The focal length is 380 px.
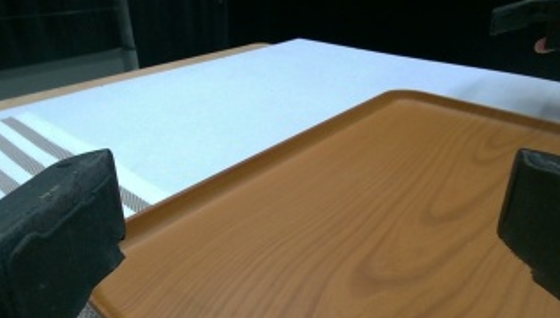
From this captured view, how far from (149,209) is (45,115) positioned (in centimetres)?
23.4

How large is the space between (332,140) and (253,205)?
120 mm

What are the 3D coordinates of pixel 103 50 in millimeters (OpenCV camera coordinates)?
(-618, -379, 1363)

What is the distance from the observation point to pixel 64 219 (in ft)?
0.208

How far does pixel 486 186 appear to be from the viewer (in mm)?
269

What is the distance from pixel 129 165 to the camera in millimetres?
293

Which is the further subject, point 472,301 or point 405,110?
point 405,110

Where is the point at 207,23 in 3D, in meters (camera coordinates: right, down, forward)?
(-0.257, -0.478, 1.385)

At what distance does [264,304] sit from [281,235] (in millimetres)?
50

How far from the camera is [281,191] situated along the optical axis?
258 millimetres

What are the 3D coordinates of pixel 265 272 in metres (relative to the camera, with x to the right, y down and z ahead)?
(-0.007, 0.057, 0.190)

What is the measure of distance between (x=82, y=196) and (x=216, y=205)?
0.569 ft

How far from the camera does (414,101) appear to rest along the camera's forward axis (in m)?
0.423

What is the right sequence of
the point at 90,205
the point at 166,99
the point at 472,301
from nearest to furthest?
the point at 90,205 → the point at 472,301 → the point at 166,99

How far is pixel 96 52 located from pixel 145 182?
1272 millimetres

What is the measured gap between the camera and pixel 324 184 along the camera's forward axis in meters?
0.267

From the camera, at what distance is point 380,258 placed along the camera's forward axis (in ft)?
0.661

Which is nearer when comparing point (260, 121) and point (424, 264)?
point (424, 264)

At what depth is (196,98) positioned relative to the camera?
1.424 ft

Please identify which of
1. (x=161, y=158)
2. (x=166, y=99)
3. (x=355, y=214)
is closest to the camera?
(x=355, y=214)

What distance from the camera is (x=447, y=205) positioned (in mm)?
247

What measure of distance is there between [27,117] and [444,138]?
1.286 ft

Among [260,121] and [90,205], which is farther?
[260,121]
